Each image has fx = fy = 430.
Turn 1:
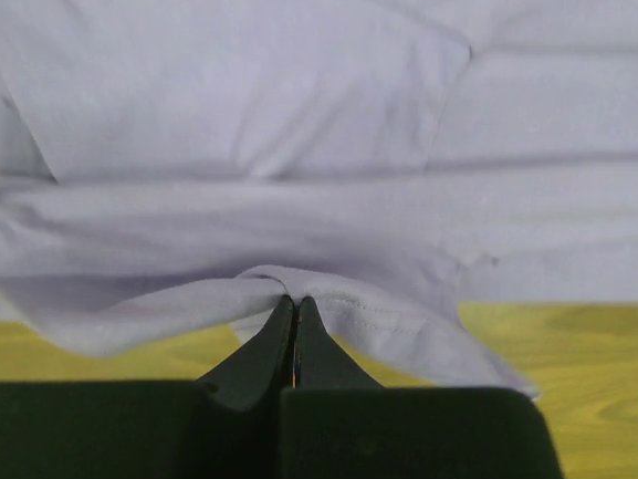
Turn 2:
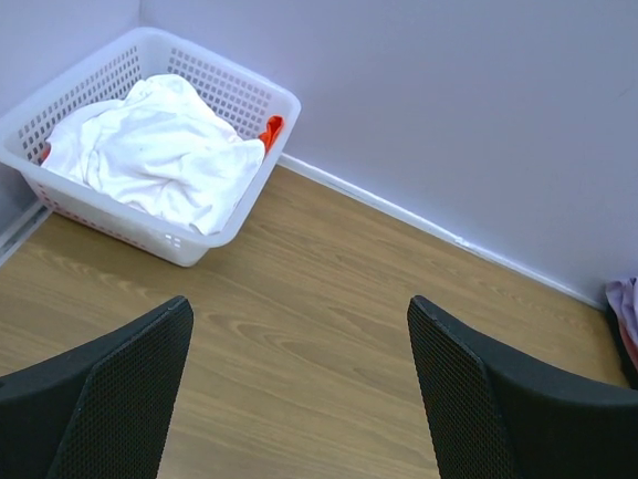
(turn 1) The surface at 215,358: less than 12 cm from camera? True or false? false
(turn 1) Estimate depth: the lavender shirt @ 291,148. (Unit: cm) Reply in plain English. The range from the camera to the lavender shirt @ 291,148 is 21 cm.
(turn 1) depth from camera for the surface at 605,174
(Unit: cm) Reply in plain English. The z-distance from the camera to the surface at 605,174 is 23 cm.
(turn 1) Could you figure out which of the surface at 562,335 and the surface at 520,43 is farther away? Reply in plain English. In terms of distance to the camera, between the surface at 562,335 and the surface at 520,43 the larger belongs to the surface at 562,335.
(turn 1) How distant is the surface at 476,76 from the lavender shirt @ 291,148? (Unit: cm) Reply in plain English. The distance of the lavender shirt @ 291,148 from the surface at 476,76 is about 10 cm.
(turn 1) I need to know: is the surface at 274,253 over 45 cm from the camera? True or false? false
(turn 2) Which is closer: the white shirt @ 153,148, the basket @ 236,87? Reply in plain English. Comparing the white shirt @ 153,148 and the basket @ 236,87, the smaller distance from the camera belongs to the white shirt.
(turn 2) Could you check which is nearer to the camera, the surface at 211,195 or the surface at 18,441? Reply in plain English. When the surface at 211,195 and the surface at 18,441 are compared by distance to the camera, the closer is the surface at 18,441.
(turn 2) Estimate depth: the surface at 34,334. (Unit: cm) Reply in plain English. The camera's distance to the surface at 34,334 comes out to 42 cm.
